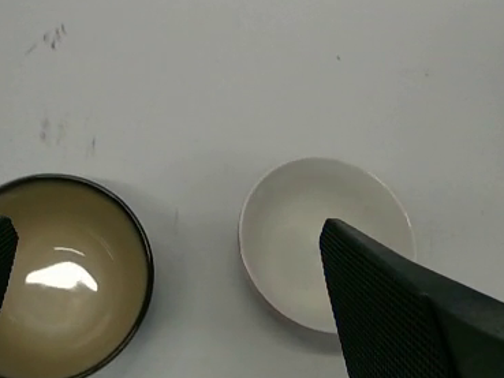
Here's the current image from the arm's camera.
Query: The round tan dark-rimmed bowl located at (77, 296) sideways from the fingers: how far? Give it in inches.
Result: Looks like 2.7 in left.
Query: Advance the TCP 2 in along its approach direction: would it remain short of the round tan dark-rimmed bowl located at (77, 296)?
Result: Yes.
